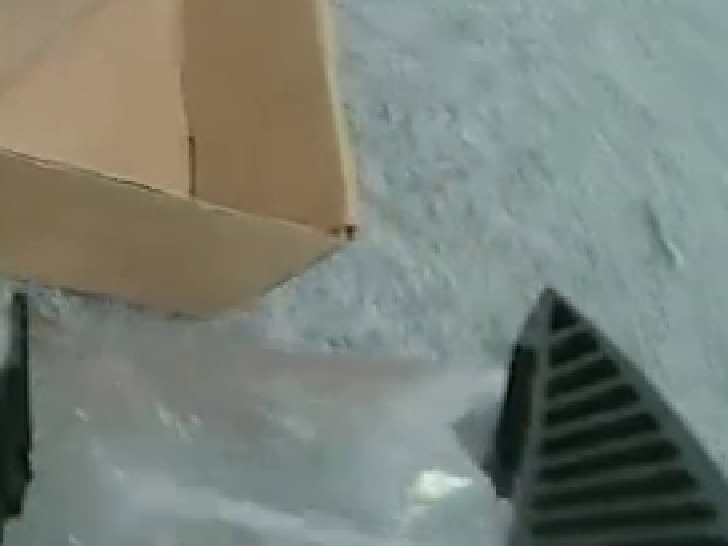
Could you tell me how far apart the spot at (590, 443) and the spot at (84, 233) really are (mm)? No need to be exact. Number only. 191
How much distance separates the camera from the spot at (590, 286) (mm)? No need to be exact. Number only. 480
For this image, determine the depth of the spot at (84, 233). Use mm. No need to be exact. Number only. 277
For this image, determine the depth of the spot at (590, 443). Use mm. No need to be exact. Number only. 106
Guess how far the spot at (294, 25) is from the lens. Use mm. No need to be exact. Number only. 345
